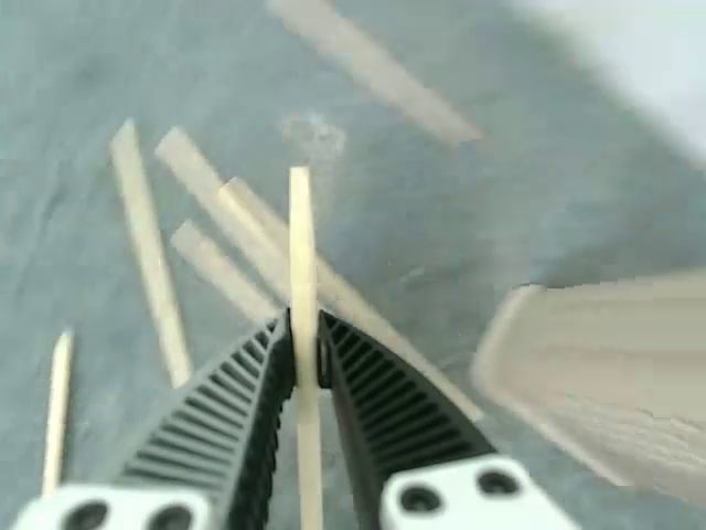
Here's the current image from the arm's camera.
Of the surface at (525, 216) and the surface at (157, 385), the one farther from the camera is the surface at (525, 216).
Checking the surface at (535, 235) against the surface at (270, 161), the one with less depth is the surface at (270, 161).
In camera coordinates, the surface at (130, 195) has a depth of 0.24 m.
